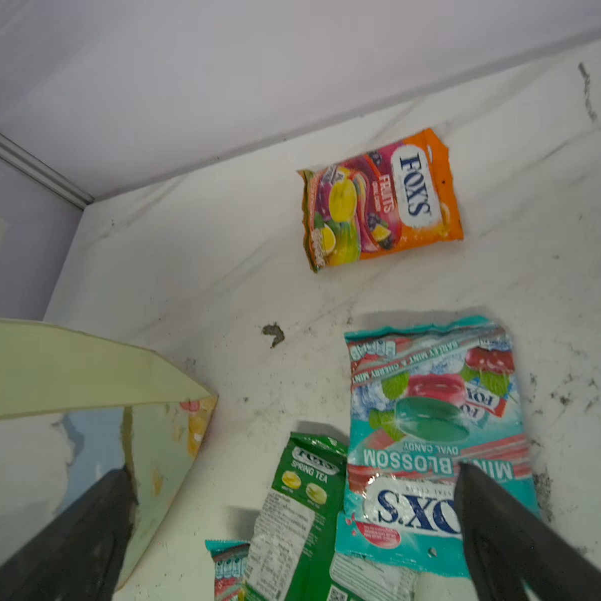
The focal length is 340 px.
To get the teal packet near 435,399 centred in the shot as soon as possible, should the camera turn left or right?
right

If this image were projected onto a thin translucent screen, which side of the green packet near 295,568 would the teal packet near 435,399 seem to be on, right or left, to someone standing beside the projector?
right

